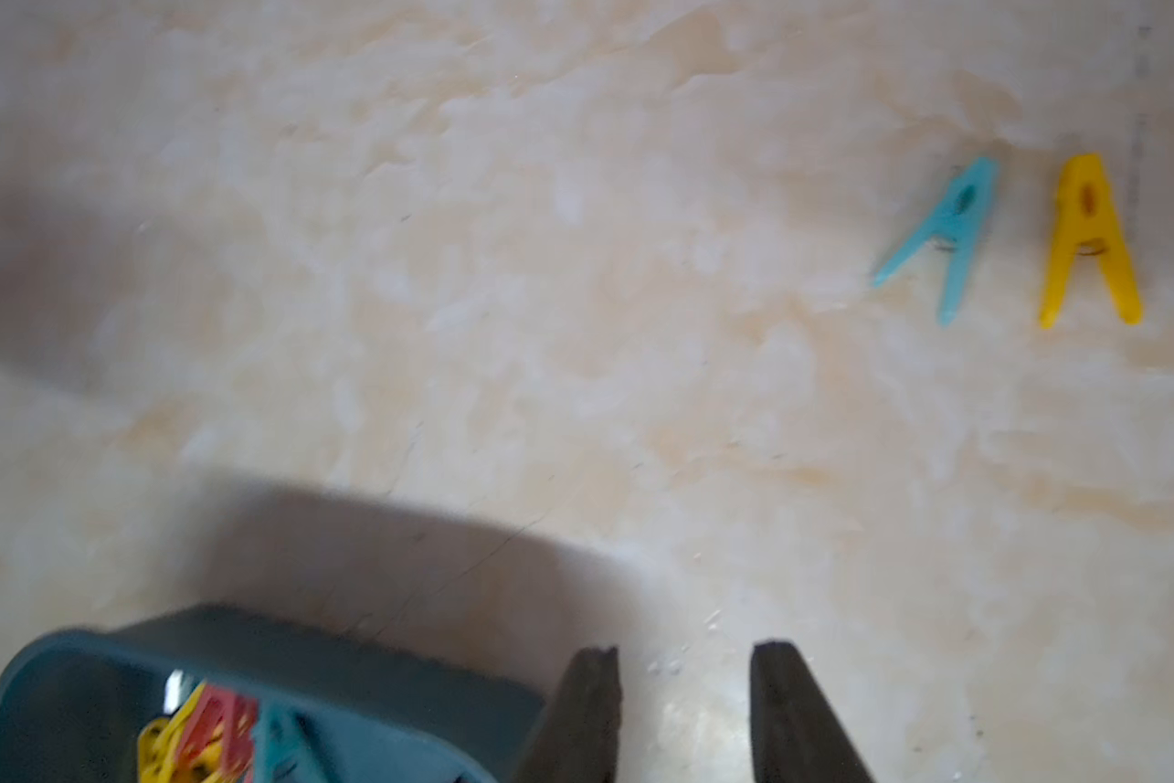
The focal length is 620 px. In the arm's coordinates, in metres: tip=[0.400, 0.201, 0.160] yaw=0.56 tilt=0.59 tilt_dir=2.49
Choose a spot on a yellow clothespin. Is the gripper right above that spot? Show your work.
Yellow clothespin: at (1088, 230)
Spot straight below the gripper: (764, 523)
Error right in the image: about 0.110 m
Error up in the image: about 0.099 m
Image right, in the arm's axes = (cos(yaw), sin(yaw)) = (cos(0.56), sin(0.56)) = (0.847, 0.531)
Image up, in the arm's axes = (-sin(yaw), cos(yaw)) = (-0.531, 0.847)
Move = error right * image right + error up * image up = 0.110 * (0.847, 0.531) + 0.099 * (-0.531, 0.847) = (0.041, 0.142) m
Goal = tip + move = (0.400, 0.201) + (0.041, 0.142) = (0.441, 0.343) m
Distance to move = sqrt(0.041^2 + 0.142^2) = 0.148 m
Lined up (within 0.02 m)? 0.148 >= 0.02, so no
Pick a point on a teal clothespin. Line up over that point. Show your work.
Teal clothespin: at (955, 223)
Spot straight below the gripper: (764, 523)
Error right in the image: about 0.068 m
Error up in the image: about 0.103 m
Image right, in the arm's axes = (cos(yaw), sin(yaw)) = (cos(0.56), sin(0.56)) = (0.847, 0.531)
Image up, in the arm's axes = (-sin(yaw), cos(yaw)) = (-0.531, 0.847)
Move = error right * image right + error up * image up = 0.068 * (0.847, 0.531) + 0.103 * (-0.531, 0.847) = (0.003, 0.123) m
Goal = tip + move = (0.400, 0.201) + (0.003, 0.123) = (0.403, 0.324) m
Distance to move = sqrt(0.003^2 + 0.123^2) = 0.123 m
Lined up before the move (within 0.02 m)? 0.123 >= 0.02, so no
